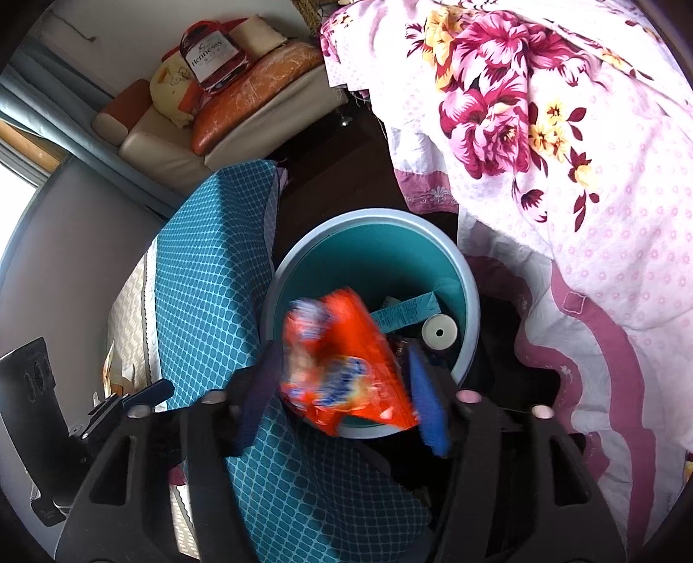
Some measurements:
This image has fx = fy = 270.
In camera coordinates, pixel (236, 444) has a depth of 7 cm.
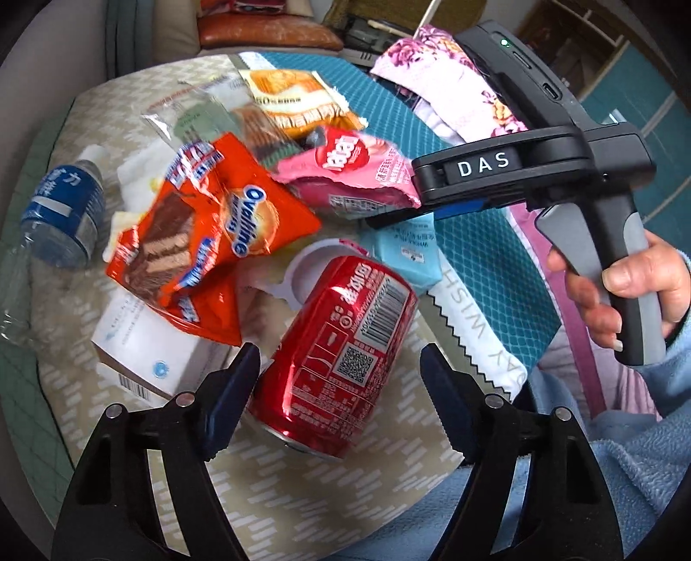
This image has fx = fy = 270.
In camera coordinates, pixel (287, 385) has a depth of 9 cm.
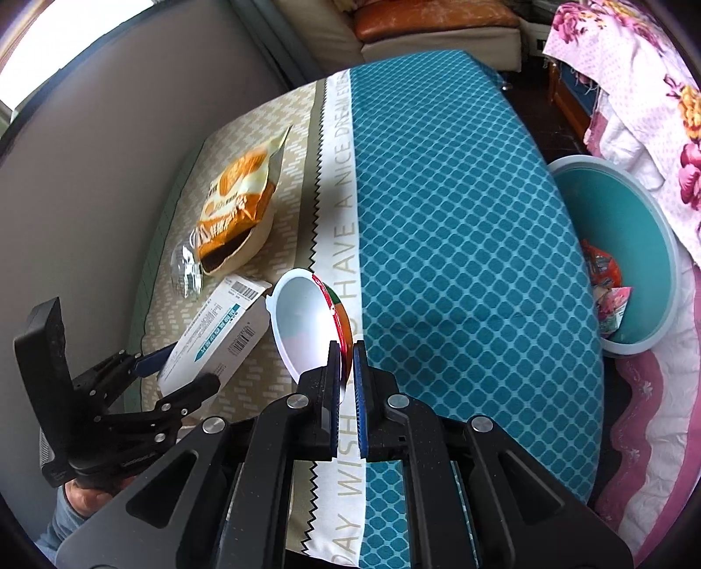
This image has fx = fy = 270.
In camera coordinates, pixel (366, 420) has a depth of 7 cm.
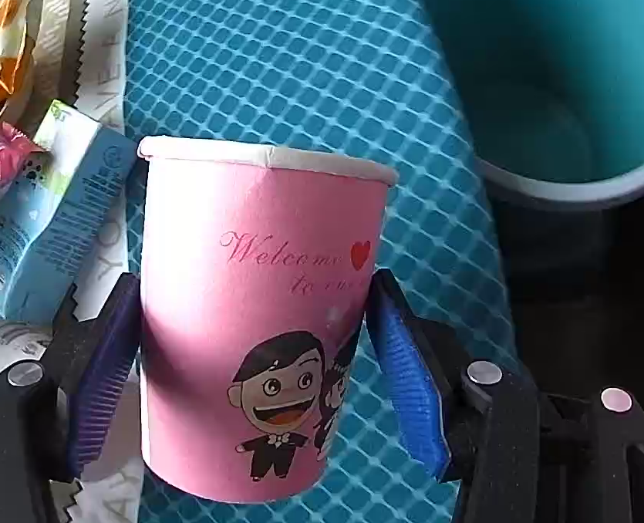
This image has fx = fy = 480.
In camera coordinates, pixel (217, 204) has a depth of 9 cm.
